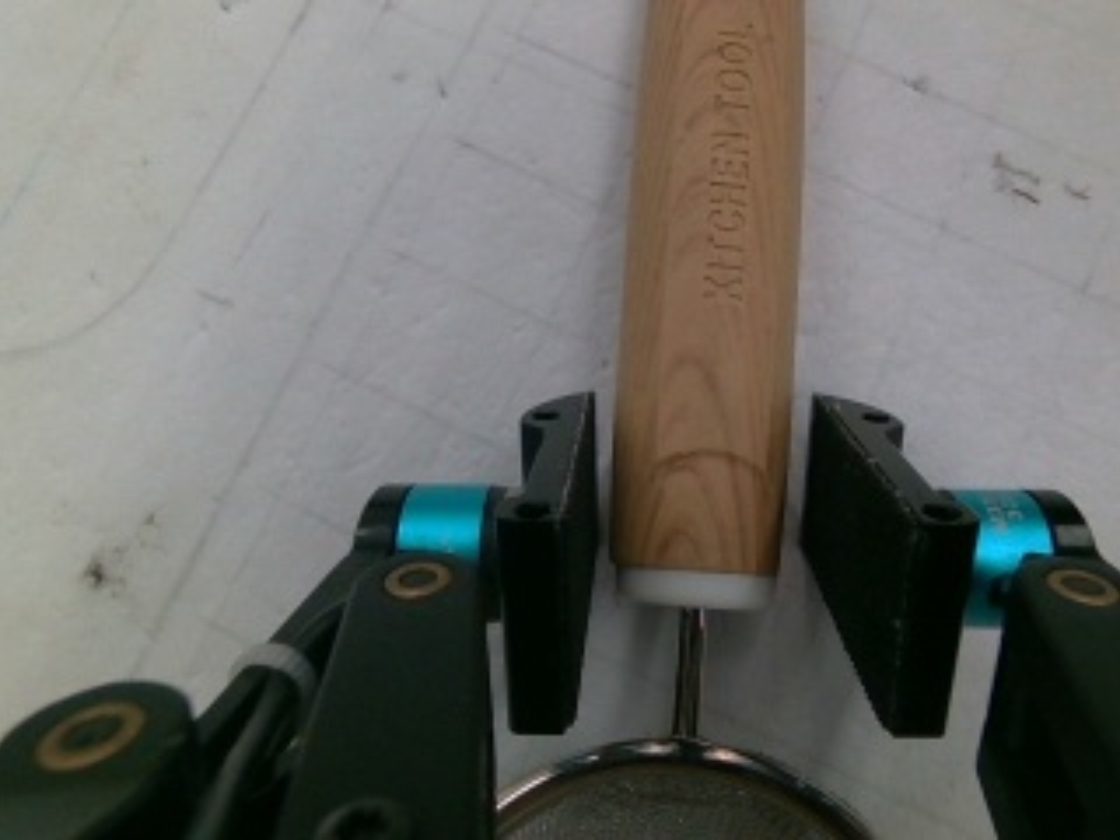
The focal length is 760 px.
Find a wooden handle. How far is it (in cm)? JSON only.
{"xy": [719, 124], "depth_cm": 8.6}
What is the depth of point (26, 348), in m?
0.11
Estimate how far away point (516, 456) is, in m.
0.11
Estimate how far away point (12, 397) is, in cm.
10.9
